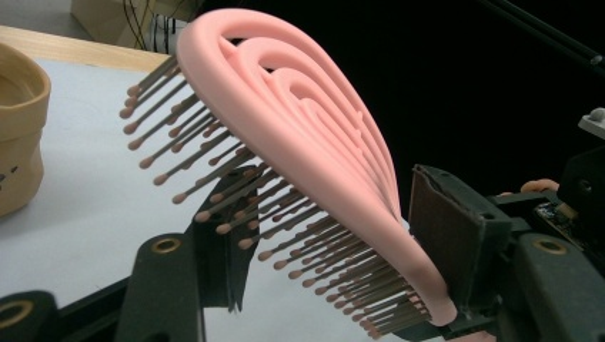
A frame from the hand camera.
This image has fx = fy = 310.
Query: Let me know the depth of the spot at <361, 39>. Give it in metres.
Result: 1.123 m.
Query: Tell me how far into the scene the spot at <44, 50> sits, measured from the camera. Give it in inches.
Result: 13.1 in.
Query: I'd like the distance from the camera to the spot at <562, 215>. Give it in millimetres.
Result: 164 mm.
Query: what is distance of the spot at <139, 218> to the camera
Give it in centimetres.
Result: 21.8 cm.
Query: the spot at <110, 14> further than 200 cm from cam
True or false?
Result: False.
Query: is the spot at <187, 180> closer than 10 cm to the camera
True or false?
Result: False.
